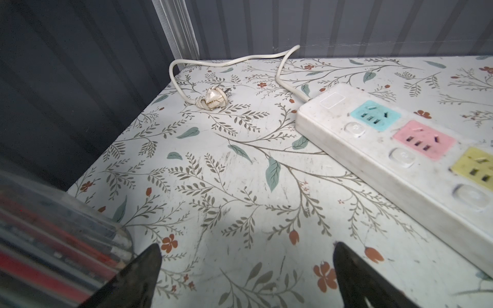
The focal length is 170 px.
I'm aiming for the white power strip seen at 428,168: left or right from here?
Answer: right
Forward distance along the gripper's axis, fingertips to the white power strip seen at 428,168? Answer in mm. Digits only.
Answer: 52
